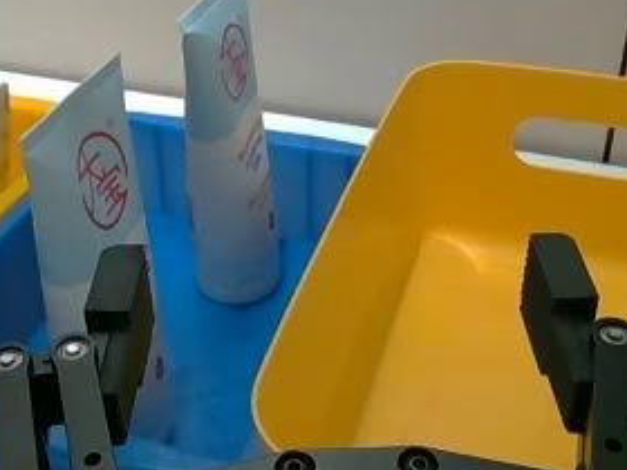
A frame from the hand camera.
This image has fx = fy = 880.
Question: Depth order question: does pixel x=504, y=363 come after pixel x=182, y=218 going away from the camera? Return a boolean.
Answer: False

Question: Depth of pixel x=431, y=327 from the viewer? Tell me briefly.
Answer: Approximately 47.3 cm.

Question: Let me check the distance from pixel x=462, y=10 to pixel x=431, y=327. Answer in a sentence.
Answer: I get 24.5 cm.

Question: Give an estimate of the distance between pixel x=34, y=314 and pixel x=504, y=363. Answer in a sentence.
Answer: My estimate is 24.0 cm.

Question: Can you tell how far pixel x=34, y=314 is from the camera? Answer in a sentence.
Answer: It's roughly 45.4 cm from the lens.

